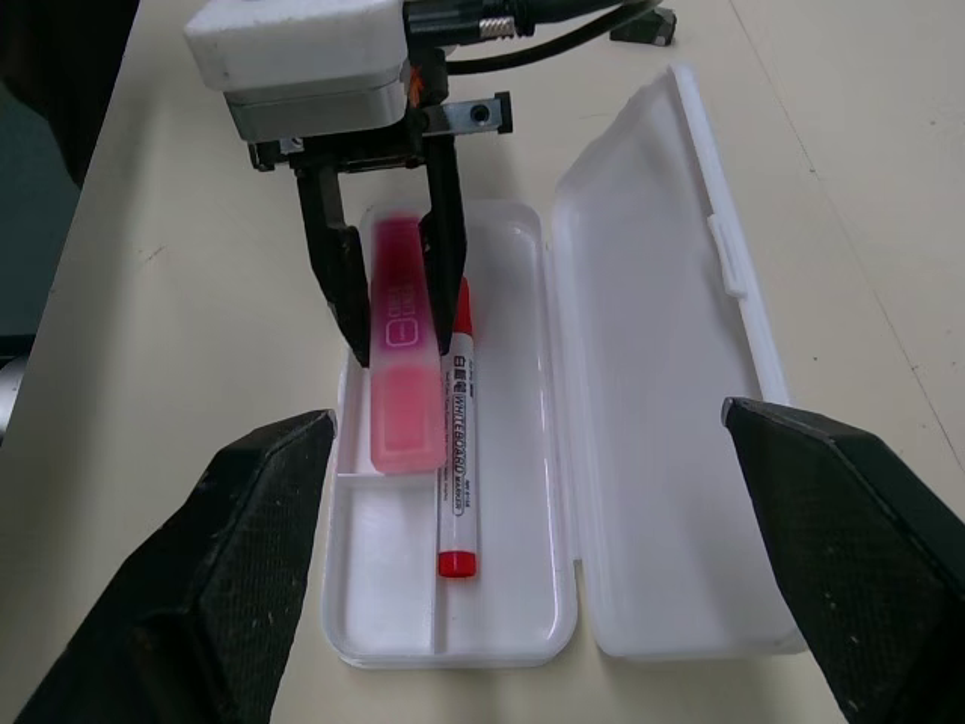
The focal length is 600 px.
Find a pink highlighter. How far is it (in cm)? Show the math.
Location: (407, 436)
Endpoints: (371, 345), (436, 344)
Size in pixels = √((436 - 371)² + (345 - 344)²) = 65 px
True size ≈ 2.5 cm
Depth = focal length × true size / size in pixels = 600 × 2.5 / 65 = 23.1 cm
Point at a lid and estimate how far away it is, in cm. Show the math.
Location: (658, 308)
Endpoints: (652, 85), (688, 655)
Size in pixels = √((688 - 652)² + (655 - 85)²) = 571 px
True size ≈ 18.9 cm
Depth = focal length × true size / size in pixels = 600 × 18.9 / 571 = 19.9 cm
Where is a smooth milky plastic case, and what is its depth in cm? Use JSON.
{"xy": [618, 335], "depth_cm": 21.9}
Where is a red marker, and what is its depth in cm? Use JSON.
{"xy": [457, 475], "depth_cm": 22.2}
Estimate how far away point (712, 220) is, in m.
0.17
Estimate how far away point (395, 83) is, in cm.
12.4
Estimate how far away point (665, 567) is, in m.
0.18
